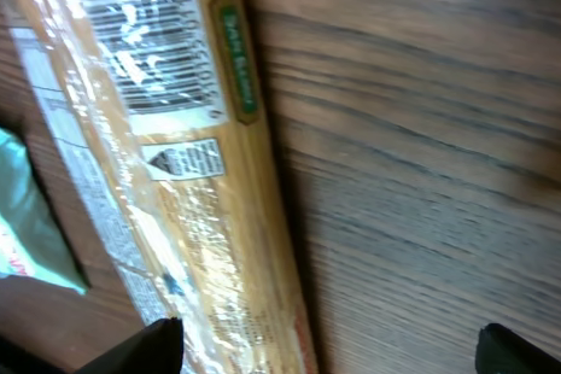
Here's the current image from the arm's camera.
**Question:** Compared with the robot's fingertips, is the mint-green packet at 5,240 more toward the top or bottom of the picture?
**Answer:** Top.

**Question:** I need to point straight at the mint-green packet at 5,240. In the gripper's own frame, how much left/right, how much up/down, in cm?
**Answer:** Left by 16.9 cm and down by 3.2 cm.

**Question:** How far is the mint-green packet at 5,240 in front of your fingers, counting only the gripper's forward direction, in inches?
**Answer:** Approximately 4.0 in.

